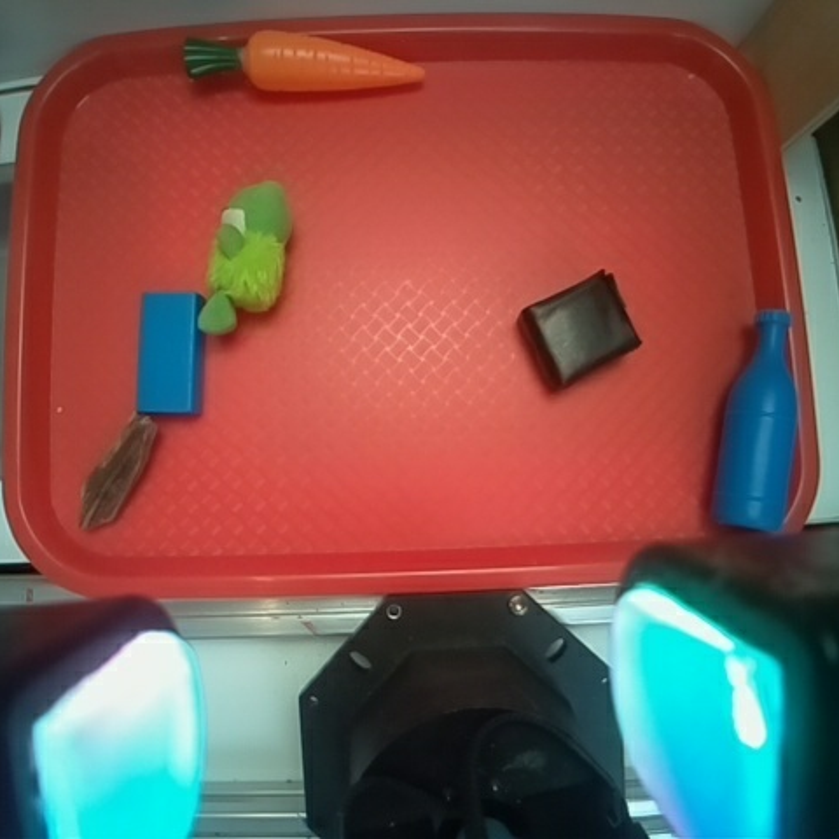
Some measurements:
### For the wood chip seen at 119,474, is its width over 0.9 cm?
Yes

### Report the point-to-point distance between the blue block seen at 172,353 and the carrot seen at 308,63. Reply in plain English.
The distance from the blue block seen at 172,353 to the carrot seen at 308,63 is 16.8 cm.

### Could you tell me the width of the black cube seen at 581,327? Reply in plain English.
A gripper closing on the black cube seen at 581,327 needs an opening of about 5.1 cm.

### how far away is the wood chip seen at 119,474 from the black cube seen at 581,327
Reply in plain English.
The estimated distance from the wood chip seen at 119,474 to the black cube seen at 581,327 is 24.0 cm.

